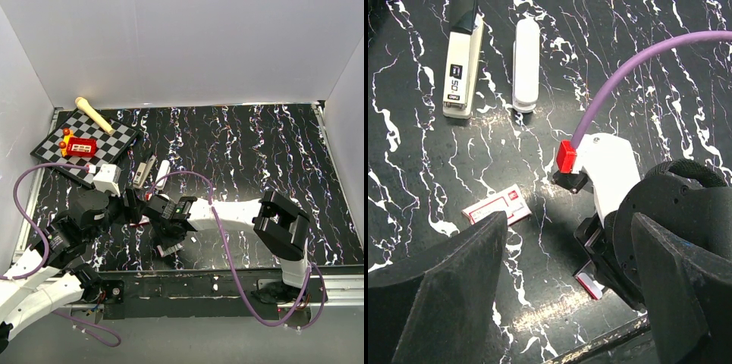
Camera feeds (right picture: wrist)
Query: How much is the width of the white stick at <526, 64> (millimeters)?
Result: 31 millimeters
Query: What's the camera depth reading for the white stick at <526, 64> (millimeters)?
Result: 352 millimeters
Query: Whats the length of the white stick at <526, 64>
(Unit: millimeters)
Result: 112 millimeters
